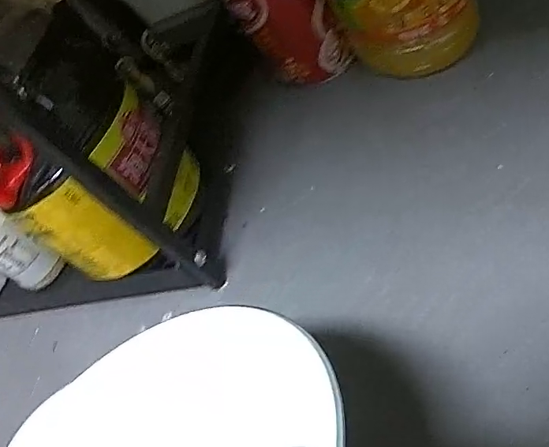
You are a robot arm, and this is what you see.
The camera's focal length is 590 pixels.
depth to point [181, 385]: 19.7 cm
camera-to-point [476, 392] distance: 22.8 cm
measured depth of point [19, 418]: 35.9 cm
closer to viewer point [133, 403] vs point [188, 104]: point [133, 403]
